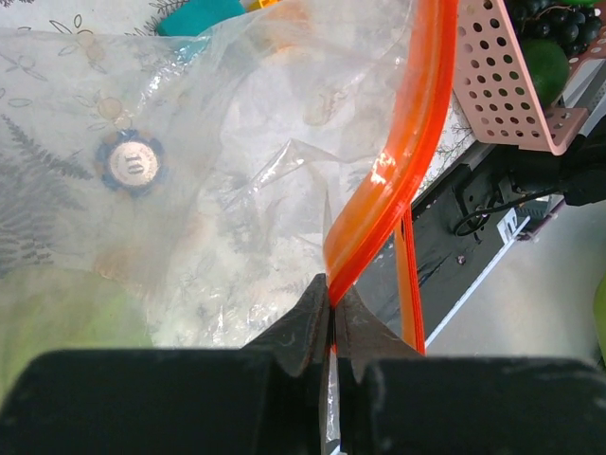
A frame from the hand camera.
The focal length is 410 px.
- In this picture, how far from the camera is the spot at pixel (105, 245) (mm)?
- 255 mm.
- Any idea how far the spot at pixel (105, 245) is from the spot at pixel (7, 292) (mm)?
- 53 mm.
- quick q: the spot at pixel (7, 292) farther from cam than the spot at pixel (103, 368)? (yes/no)
- Yes.
- Estimate how far from the lens the spot at pixel (572, 69) is. Measure in mm.
- 394 mm.
- Estimate how far from the lens the spot at pixel (531, 337) is. Measure in mm.
- 526 mm.
- Q: distance between the spot at pixel (14, 205) and the spot at pixel (572, 69) (mm)?
- 484 mm.
- From this vantage point, how far off is the spot at pixel (14, 205) (mm)?
- 230 mm.
